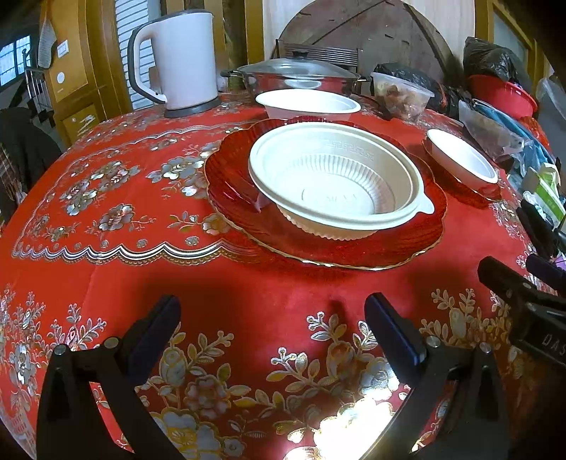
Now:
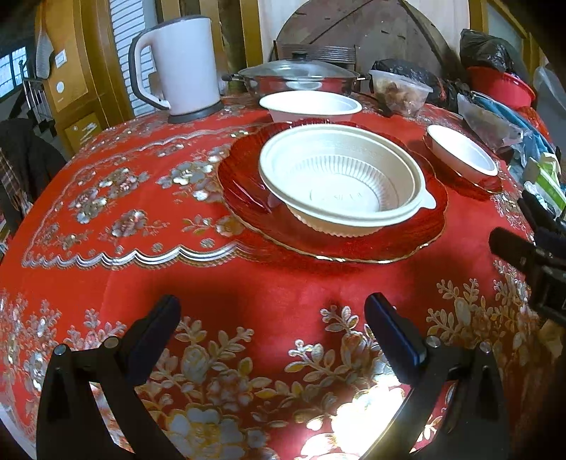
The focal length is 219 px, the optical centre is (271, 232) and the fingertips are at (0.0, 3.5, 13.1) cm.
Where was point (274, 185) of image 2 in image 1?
[263, 183]
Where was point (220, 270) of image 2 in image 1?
[203, 270]
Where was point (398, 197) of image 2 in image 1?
[395, 200]
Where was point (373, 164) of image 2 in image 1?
[370, 165]
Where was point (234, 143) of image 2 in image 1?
[225, 138]
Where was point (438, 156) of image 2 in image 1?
[437, 161]
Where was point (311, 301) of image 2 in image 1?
[297, 307]
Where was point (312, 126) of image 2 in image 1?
[308, 124]
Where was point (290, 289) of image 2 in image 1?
[275, 293]
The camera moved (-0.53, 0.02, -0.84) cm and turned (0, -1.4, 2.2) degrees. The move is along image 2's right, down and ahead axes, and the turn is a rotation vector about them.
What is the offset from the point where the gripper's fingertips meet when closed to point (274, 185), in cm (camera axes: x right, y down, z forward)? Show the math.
Same point in image 1: (263, 183)
Lens distortion: small
With the camera's turn undone = (263, 183) rotated by (0, 1.4, -2.2) degrees = (266, 183)
Parallax in x = 266 − 274 = -8 px, too small to triangulate
Depth ≈ 14.2 cm
Right of the camera = (x − centre x) × depth / focal length = (274 − 271) × 14.2 / 219 = 0.2 cm
Down from the camera = (y − centre y) × depth / focal length = (185 − 232) × 14.2 / 219 = -3.0 cm
Offset = (right, down, depth) − fingertips = (0.2, -3.0, 14.2) − (0.0, 3.5, 13.1) = (0.2, -6.5, 1.1) cm
Would the fingertips close on that exact spot? no
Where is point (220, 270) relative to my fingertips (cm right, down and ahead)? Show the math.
Same point in image 1: (203, 270)
Lens distortion: small
With the camera's turn undone = (203, 270) rotated by (0, 1.4, -2.2) degrees = (210, 272)
Parallax in x = 210 − 220 = -10 px
Pixels from centre = 210 − 271 = -61 px
Depth = (focal length × move right − pixels from centre × move ahead) / parallax = (219 × (-0.53) − (-61) × (-0.84)) / (-10) = (-116.07 − 51.24) / (-10) = -167.31 / (-10) = 16.7 cm
Right of the camera ≈ -4.0 cm
Down from the camera ≈ 3.1 cm
Offset = (right, down, depth) − fingertips = (-4.0, 3.1, 16.7) − (0.0, 3.5, 13.1) = (-4.0, -0.4, 3.6) cm
Would the fingertips close on that exact spot? no
